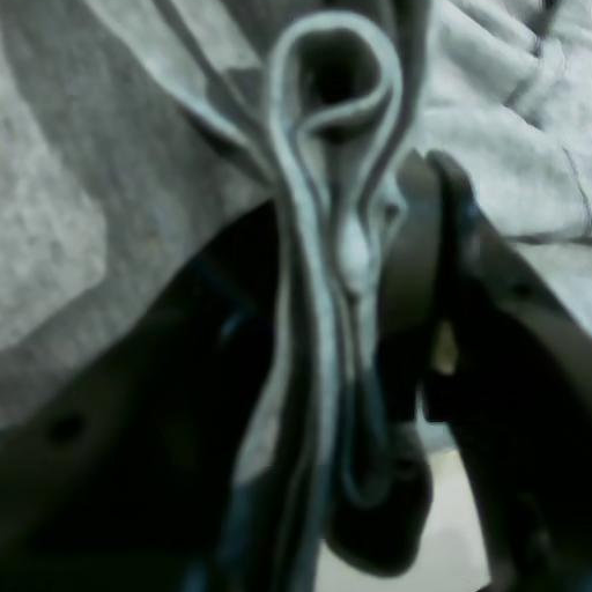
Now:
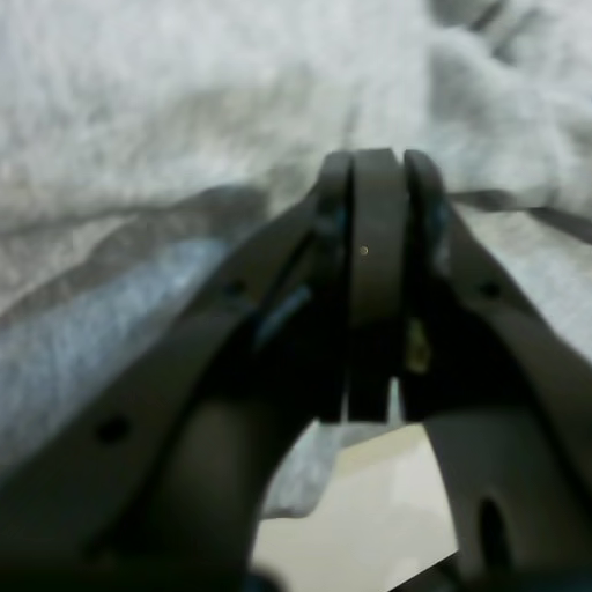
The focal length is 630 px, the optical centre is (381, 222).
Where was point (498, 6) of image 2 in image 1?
[528, 81]
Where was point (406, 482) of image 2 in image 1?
[437, 504]
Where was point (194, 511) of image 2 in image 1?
on the gripper
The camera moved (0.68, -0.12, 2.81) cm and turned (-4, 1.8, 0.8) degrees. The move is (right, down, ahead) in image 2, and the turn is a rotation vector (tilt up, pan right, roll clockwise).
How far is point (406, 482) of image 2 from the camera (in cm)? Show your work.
Match in image 1: (437, 504)
Lens distortion: small
With the camera's turn undone = (437, 504) rotated by (4, -1.8, -0.8) degrees = (419, 451)
Shift in y = 451 - 482 = -31 px
Pixels from centre = 451 - 222 = 229 px
Depth = (focal length * move down - pixels from centre * move ahead) / shift = (630 * (-0.12) - 229 * 2.81) / (-31) = (-75.6 - 643.49) / (-31) = -719.09 / (-31) = 23.2 cm
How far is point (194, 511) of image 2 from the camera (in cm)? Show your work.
Match in image 1: it moves with the camera, so can't triangulate
Depth ≈ 6.6 cm
